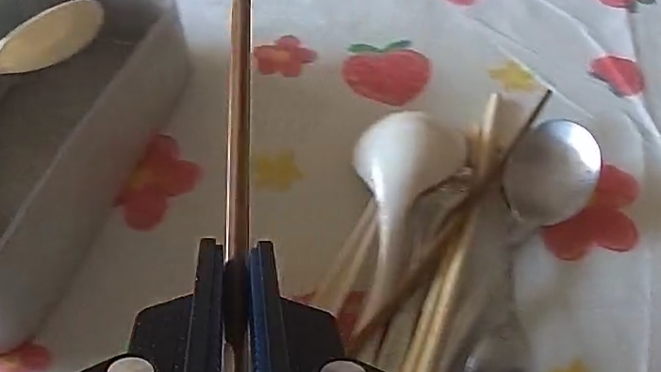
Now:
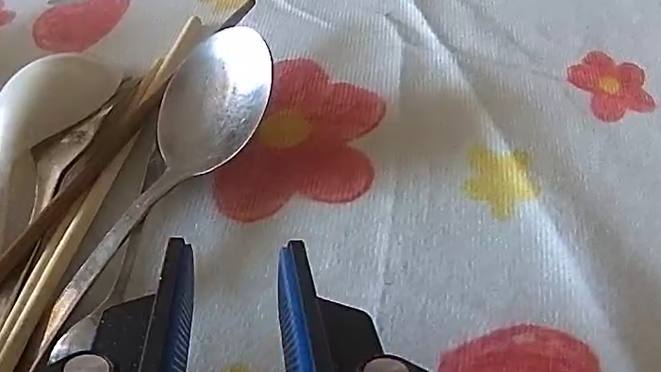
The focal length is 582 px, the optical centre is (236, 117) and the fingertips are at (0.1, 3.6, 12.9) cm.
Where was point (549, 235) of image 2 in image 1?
out of view
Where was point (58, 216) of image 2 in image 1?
[442, 251]
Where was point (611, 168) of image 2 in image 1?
out of view
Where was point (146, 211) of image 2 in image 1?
[514, 253]
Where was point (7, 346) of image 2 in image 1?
[427, 355]
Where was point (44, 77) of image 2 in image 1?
[421, 135]
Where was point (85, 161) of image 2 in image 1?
[460, 209]
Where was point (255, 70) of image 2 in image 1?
[593, 160]
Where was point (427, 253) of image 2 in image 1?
out of view
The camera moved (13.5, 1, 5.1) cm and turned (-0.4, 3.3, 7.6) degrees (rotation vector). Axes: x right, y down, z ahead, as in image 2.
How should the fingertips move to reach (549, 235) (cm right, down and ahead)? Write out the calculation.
Same point in image 1: out of view, so can't triangulate
Estimated depth ~ 15.0 cm
Right of the camera ~ 9.2 cm
Down from the camera ~ 3.5 cm
Offset = (right, down, depth) - fingertips = (9.2, 3.5, 15.0) - (0.1, 3.6, 12.9) = (9.1, -0.1, 2.1) cm
Is that point where the fingertips would close? no
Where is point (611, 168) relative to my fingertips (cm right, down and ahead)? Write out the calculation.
Same point in image 1: out of view, so can't triangulate
Estimated depth ~ 15.9 cm
Right of the camera ~ 12.1 cm
Down from the camera ~ 1.7 cm
Offset = (right, down, depth) - fingertips = (12.1, 1.7, 15.9) - (0.1, 3.6, 12.9) = (12.0, -1.9, 3.0) cm
Is that point where the fingertips would close? no
